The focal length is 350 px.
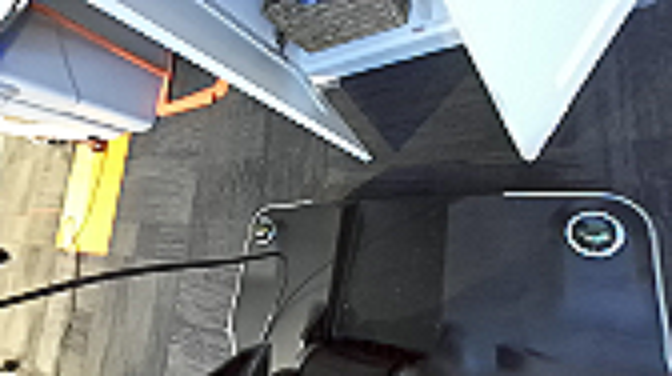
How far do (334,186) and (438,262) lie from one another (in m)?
0.474

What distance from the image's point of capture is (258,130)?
1196 mm

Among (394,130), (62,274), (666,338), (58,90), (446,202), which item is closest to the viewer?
(666,338)

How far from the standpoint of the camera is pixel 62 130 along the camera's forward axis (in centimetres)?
166.5

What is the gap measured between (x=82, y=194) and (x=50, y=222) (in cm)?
40.3

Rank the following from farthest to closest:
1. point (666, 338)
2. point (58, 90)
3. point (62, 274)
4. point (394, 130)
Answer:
1. point (62, 274)
2. point (58, 90)
3. point (394, 130)
4. point (666, 338)

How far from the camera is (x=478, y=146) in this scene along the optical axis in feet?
2.571

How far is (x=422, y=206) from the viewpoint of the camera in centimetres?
60.6

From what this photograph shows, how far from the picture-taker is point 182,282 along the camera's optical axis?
1234 mm

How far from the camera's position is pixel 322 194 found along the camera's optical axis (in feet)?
3.258

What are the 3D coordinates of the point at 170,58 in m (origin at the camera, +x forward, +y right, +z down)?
(1.621, -0.729, -0.622)

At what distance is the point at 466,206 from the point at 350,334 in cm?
27.7

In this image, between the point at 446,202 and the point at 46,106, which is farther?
the point at 46,106

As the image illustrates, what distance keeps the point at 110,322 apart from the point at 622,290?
1.679 m

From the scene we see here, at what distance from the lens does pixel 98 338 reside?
1.471m

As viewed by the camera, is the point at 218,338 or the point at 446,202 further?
the point at 218,338

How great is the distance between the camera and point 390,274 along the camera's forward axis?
583 mm

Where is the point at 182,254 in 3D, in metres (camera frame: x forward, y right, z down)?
(1.284, -0.532, 0.231)

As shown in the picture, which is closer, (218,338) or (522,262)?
(522,262)

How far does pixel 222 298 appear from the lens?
110.6 centimetres

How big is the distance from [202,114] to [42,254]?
4.767ft

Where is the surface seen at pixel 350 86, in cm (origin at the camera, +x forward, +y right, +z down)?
(102.2, 6.9, -30.8)

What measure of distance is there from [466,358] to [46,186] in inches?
103.92
